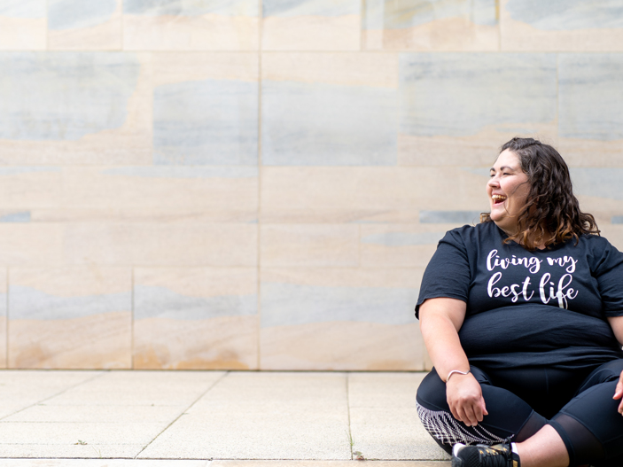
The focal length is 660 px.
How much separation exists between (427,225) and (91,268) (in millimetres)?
2697

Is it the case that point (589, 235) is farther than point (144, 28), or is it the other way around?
point (144, 28)

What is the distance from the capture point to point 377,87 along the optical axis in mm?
5328

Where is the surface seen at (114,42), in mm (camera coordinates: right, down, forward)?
(-1572, -1519, 5347)

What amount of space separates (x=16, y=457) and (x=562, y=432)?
2126 millimetres

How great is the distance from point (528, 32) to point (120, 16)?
324 cm

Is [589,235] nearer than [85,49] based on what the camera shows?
Yes

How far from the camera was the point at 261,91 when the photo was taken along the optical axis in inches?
210

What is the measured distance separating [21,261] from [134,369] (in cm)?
124

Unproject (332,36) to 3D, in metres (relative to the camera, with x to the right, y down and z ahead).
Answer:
(0.17, -1.56, 5.35)

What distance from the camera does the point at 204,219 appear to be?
5302mm

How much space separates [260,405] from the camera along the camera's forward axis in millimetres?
3887

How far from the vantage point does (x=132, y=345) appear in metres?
5.27

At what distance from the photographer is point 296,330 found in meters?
5.28

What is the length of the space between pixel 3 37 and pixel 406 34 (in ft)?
10.5

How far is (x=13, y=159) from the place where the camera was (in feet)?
17.4

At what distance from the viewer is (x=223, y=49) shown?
5342 mm

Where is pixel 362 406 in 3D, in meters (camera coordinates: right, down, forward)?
(0.30, 1.02, 3.89)

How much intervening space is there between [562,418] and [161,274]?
363cm

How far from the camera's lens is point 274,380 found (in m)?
4.87
